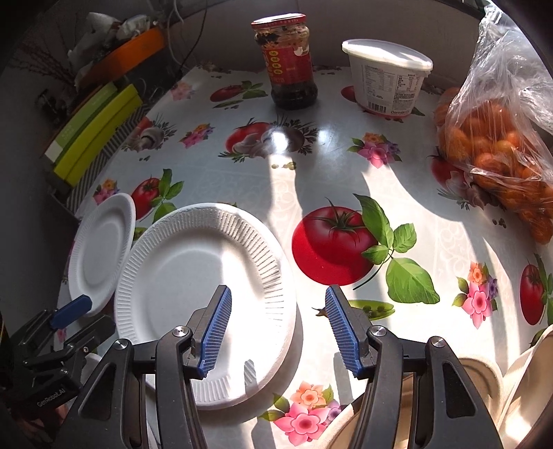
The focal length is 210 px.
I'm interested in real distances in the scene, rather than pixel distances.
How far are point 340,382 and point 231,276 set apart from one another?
0.118m

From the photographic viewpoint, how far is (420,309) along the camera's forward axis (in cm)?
12.4

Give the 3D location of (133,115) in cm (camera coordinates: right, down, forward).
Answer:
(-34.8, -29.1, 37.1)

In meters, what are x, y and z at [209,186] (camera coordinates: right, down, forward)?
(-0.072, -0.053, 0.219)

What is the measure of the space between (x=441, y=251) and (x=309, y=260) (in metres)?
0.115

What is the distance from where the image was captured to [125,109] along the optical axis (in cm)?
34.5

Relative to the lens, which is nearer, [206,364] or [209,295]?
[206,364]

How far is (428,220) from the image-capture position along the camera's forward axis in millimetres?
151

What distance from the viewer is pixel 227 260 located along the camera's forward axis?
0.576ft

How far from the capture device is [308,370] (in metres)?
0.125

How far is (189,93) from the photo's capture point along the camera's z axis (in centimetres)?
34.0

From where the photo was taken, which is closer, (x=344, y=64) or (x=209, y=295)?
(x=209, y=295)

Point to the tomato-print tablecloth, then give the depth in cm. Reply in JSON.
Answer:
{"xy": [346, 180], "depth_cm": 18.6}

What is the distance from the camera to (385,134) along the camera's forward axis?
0.203 metres

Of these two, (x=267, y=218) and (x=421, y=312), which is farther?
(x=267, y=218)

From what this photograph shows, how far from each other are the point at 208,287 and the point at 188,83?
0.423 m

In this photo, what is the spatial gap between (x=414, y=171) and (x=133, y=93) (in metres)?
0.587

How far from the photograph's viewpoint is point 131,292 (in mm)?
167

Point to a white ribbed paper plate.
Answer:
(204, 304)
